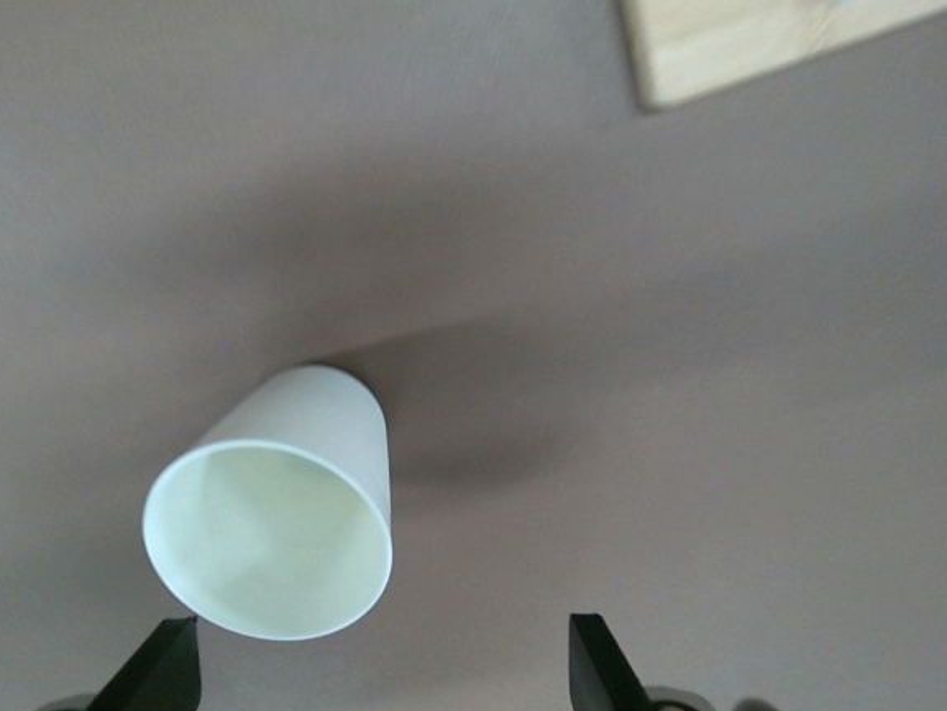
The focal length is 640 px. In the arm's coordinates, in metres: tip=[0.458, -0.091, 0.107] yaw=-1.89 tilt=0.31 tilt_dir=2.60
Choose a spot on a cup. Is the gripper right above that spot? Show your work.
Cup: pixel (266, 524)
Spot straight below the gripper: (416, 425)
Offset right in the picture ≈ -0.053 m
Offset up in the picture ≈ -0.020 m
Picture right, in the arm's axes = (cos(yaw), sin(yaw)) = (cos(-1.89), sin(-1.89)) = (-0.314, -0.949)
Picture up, in the arm's axes = (-sin(yaw), cos(yaw)) = (0.949, -0.314)
Move = offset right × picture right + offset up × picture up = -0.053 × (-0.314, -0.949) + (-0.020) × (0.949, -0.314) = (-0.002, 0.057) m
Target = tip + move = (0.458, -0.091) + (-0.002, 0.057) = (0.456, -0.034) m
Distance to move = √((-0.002)² + 0.057²) = 0.057 m
Lined up (within 0.02 m)? 0.057 ≥ 0.02, so no
